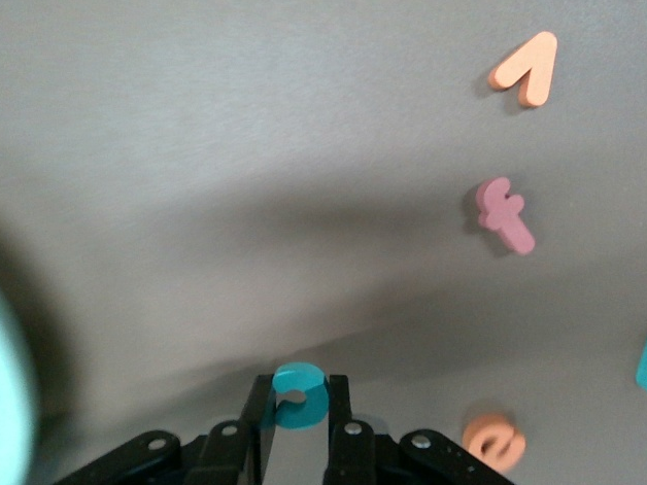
Measured point to point, pixel (x=103, y=211) and the green plate seen at (x=8, y=399) are 7.4 cm apart.
The green plate seen at (x=8, y=399) appears at a camera distance of 14.1 cm.
Measured from the camera, pixel (x=90, y=230) is 15.6 cm away.
The depth of pixel (x=313, y=214) is 16.0 cm.
The depth of pixel (x=103, y=211) is 15.5 cm.
The actual distance between pixel (x=313, y=214) and pixel (x=90, y=230) is close to 8.8 cm.
